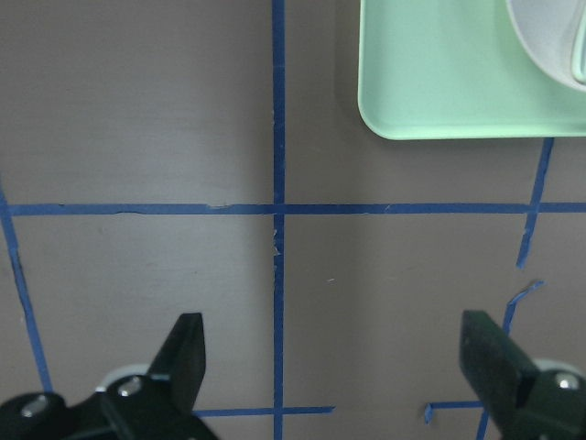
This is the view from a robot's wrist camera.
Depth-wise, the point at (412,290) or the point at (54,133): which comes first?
the point at (54,133)
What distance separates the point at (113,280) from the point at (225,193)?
13.3 cm
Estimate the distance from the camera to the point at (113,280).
39.4 cm
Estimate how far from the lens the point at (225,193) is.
37.4 cm
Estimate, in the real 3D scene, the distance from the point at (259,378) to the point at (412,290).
18.3 cm
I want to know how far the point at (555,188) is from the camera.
39.3 cm
